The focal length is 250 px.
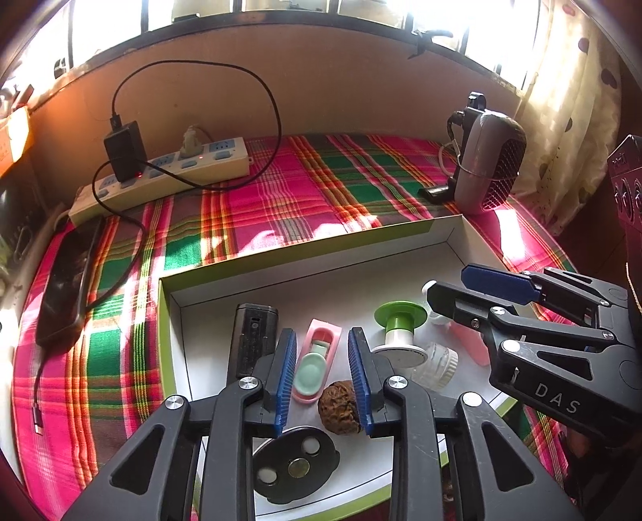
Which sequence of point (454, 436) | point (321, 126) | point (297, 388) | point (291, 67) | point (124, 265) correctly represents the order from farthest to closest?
point (321, 126), point (291, 67), point (124, 265), point (297, 388), point (454, 436)

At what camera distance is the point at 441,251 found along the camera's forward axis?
8.17 inches

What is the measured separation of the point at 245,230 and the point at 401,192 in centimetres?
18.5

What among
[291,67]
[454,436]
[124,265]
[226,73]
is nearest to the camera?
[454,436]

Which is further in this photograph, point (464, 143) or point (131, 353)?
point (464, 143)

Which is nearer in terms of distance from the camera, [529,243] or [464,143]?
[464,143]

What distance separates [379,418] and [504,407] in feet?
0.428

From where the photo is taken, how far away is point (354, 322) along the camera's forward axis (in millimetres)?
159

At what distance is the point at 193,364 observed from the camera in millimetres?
130

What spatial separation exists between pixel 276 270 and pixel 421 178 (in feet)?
0.851

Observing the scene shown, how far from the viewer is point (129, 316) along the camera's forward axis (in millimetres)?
144

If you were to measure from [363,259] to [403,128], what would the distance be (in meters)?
0.367

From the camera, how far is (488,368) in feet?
0.466

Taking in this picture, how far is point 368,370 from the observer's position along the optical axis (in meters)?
0.085

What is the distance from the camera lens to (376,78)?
30.9 centimetres

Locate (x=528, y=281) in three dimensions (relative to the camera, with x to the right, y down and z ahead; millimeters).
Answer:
(127, 6, 112)

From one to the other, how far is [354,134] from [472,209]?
9.69 inches

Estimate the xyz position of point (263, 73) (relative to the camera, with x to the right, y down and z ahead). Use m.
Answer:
(-0.083, -0.287, 0.265)

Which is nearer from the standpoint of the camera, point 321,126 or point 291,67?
point 291,67

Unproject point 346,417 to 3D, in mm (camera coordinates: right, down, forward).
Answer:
(12, 69, 102)

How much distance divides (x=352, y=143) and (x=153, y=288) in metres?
0.346

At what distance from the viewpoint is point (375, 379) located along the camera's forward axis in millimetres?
79

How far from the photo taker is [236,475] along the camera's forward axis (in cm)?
4.1
